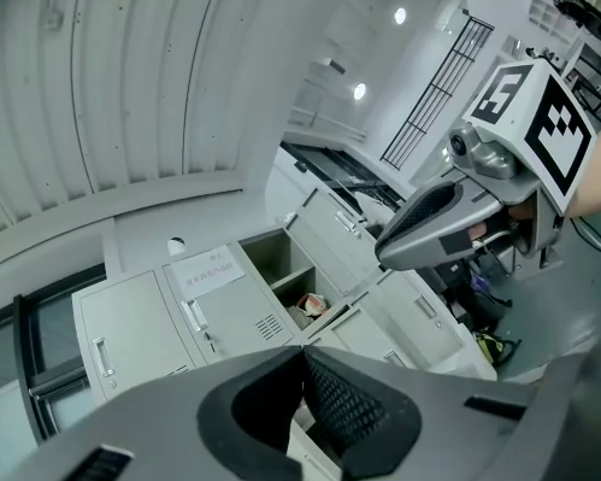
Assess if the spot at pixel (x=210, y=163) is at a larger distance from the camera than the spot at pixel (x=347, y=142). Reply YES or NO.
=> NO
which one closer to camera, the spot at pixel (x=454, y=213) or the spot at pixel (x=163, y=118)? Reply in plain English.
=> That's the spot at pixel (x=454, y=213).
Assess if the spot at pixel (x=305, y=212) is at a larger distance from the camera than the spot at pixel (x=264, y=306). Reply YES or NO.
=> YES
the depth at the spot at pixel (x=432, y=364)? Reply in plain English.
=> 21.2 inches.
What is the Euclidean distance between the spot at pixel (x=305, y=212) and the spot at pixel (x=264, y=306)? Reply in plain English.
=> Around 17.6 inches, point to point.
